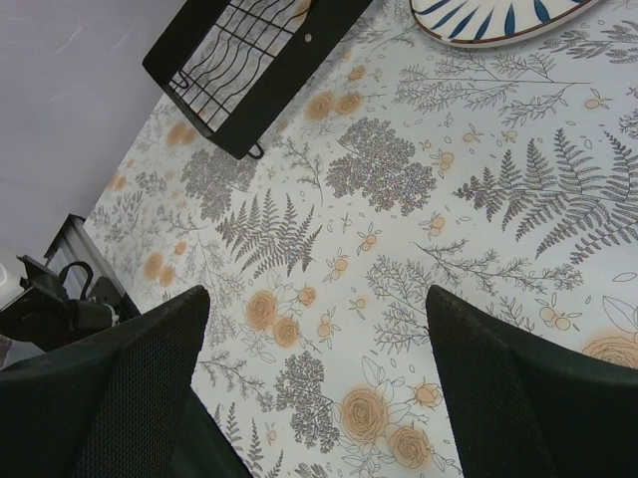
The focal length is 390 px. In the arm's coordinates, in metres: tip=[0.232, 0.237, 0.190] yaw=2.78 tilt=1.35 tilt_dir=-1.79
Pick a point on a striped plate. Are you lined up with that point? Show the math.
Striped plate: at (471, 24)
Spot straight below the gripper: (450, 355)
Offset right in the image ≈ 0.065 m
Offset up in the image ≈ 0.288 m
Image right, in the arm's axes = (cos(yaw), sin(yaw)) = (cos(2.78), sin(2.78)) = (-0.935, 0.354)
Image up, in the arm's axes = (-sin(yaw), cos(yaw)) = (-0.354, -0.935)
Move = offset right × image right + offset up × image up = 0.065 × (-0.935, 0.354) + 0.288 × (-0.354, -0.935) = (-0.163, -0.246) m
New position = tip + move = (0.232, 0.237) + (-0.163, -0.246) = (0.069, -0.009) m
Length of the move = √((-0.163)² + (-0.246)²) = 0.295 m
Lined up (within 0.02 m)? 0.295 ≥ 0.02, so no
